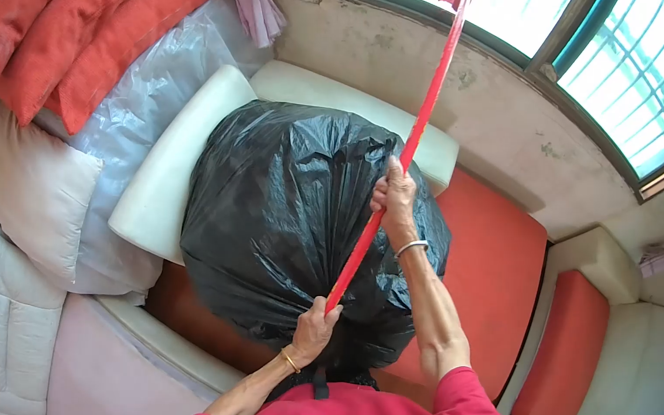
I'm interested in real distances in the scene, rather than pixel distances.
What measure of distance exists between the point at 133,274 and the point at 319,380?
0.837m

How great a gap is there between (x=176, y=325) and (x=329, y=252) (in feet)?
2.944

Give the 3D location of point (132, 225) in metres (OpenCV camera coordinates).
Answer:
(-0.555, 0.049, 0.603)

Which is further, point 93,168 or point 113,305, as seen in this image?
point 113,305

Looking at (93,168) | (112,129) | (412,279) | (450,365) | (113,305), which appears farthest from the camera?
(113,305)

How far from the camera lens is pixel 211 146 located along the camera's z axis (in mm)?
744

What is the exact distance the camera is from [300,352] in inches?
16.68

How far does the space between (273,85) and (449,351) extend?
97.2 centimetres

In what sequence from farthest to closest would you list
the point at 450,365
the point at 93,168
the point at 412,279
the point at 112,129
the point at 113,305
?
the point at 113,305 > the point at 112,129 > the point at 93,168 > the point at 412,279 > the point at 450,365

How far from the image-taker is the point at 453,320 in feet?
1.115

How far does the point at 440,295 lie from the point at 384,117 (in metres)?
0.682

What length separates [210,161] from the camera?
2.344ft

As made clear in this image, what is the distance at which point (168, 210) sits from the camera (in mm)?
687

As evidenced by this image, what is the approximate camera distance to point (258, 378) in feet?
1.230

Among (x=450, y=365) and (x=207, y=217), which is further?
(x=207, y=217)

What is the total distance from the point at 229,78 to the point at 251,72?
17.0cm

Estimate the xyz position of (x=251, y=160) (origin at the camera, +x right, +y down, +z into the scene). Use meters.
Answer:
(-0.209, -0.122, 0.675)

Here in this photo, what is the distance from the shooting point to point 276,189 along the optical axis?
64.5cm

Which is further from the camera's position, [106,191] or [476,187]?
[476,187]

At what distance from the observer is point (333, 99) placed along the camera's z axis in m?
0.903

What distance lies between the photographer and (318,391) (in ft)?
1.282

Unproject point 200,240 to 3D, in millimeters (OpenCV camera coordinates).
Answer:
(-362, 91, 683)

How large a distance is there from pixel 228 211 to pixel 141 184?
29.3 centimetres
